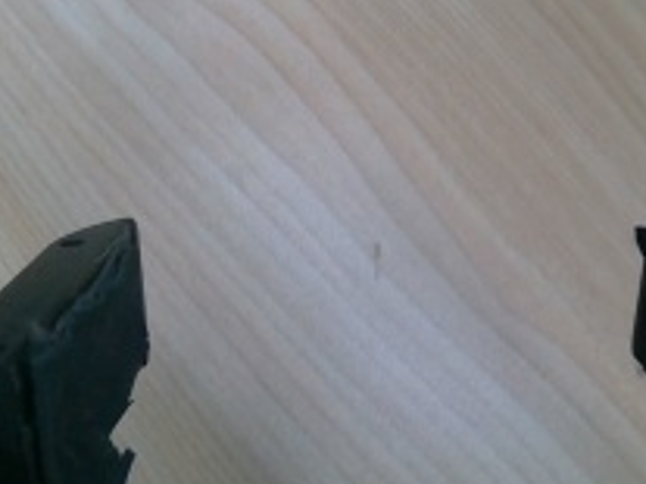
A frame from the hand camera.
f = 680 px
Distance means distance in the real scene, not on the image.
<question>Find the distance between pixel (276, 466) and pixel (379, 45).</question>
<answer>126 mm</answer>
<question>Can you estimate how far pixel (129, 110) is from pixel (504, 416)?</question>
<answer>127 mm</answer>
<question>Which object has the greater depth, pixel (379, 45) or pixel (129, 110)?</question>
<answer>pixel (379, 45)</answer>
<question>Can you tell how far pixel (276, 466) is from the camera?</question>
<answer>161 mm</answer>
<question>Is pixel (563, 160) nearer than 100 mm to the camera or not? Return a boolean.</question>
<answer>false</answer>
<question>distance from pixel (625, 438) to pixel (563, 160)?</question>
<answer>86 mm</answer>
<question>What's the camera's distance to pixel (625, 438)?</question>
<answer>193 mm</answer>
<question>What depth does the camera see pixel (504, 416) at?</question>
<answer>183 mm</answer>
